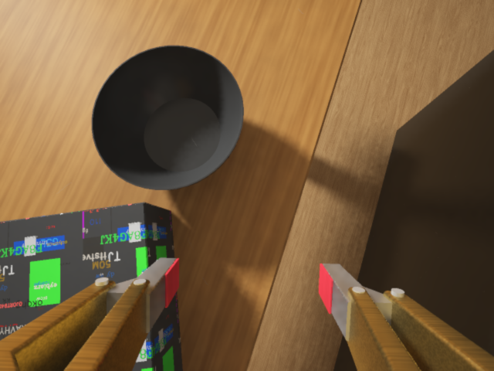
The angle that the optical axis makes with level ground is 78 deg.
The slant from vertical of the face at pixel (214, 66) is 18 deg.
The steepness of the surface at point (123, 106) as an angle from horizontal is 59 deg.
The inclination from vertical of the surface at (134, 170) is 31 deg.
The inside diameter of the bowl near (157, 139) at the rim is 12.0 cm.
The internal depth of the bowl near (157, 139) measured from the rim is 4.3 cm.
